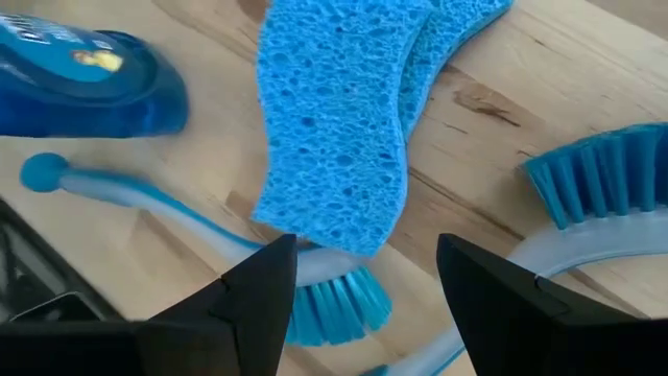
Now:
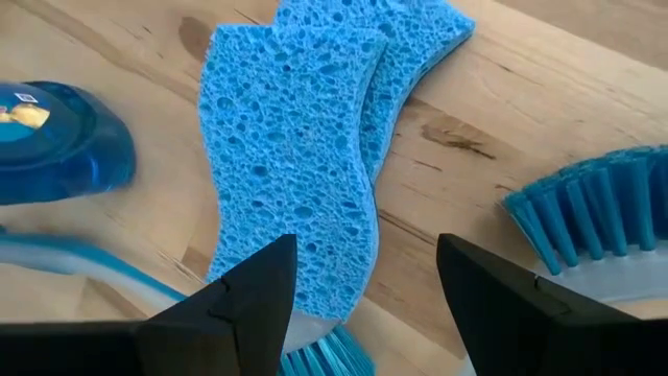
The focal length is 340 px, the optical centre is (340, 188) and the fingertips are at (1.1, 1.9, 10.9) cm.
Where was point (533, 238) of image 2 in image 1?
[547, 198]
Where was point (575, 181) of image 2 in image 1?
[589, 148]
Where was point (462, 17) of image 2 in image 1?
out of view
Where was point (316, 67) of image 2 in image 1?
[366, 30]
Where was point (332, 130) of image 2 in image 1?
[376, 88]
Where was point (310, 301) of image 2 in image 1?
[343, 238]
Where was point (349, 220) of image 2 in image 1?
[384, 170]
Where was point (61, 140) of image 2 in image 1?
[130, 85]
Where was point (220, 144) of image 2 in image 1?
[274, 96]
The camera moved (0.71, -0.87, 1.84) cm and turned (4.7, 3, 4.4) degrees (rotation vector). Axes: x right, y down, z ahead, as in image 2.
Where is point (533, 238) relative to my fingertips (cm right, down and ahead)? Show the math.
In image 1: (547, 198)
Lens distortion: small
Corrected for the turn = (547, 198) rotated by (-4.7, -3, -4.4) degrees = (525, 210)
Disparity in y = 210 - 238 = -28 px
Pixels from centre = 210 - 188 = 22 px
Depth = (focal length · move down - pixels from centre · move ahead) / disparity = (340 · (-0.87) - 22 · 1.84) / (-28) = (-295.8 - 40.48) / (-28) = -336.28 / (-28) = 12.0 cm
Right of the camera = (x - centre x) · depth / focal length = (533 - 340) · 12.0 / 340 = 6.8 cm
Down from the camera = (y - centre y) · depth / focal length = (238 - 188) · 12.0 / 340 = 1.8 cm
Offset = (right, down, depth) - fingertips = (6.8, 1.8, 12.0) - (1.1, 1.9, 10.9) = (5.7, -0.1, 1.1) cm
Would the fingertips close on that exact spot? no
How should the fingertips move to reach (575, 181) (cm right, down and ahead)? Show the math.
In image 1: (589, 148)
Lens distortion: small
Corrected for the turn = (589, 148) rotated by (-4.7, -3, -4.4) degrees = (558, 160)
Disparity in y = 160 - 181 = -21 px
Pixels from centre = 160 - 188 = -28 px
Depth = (focal length · move down - pixels from centre · move ahead) / disparity = (340 · (-0.87) - (-28) · 1.84) / (-21) = (-295.8 - (-51.52)) / (-21) = -244.28 / (-21) = 11.6 cm
Right of the camera = (x - centre x) · depth / focal length = (575 - 340) · 11.6 / 340 = 8.0 cm
Down from the camera = (y - centre y) · depth / focal length = (181 - 188) · 11.6 / 340 = -0.2 cm
Offset = (right, down, depth) - fingertips = (8.0, -0.2, 11.6) - (1.1, 1.9, 10.9) = (6.9, -2.1, 0.7) cm
Would the fingertips close on that exact spot? no
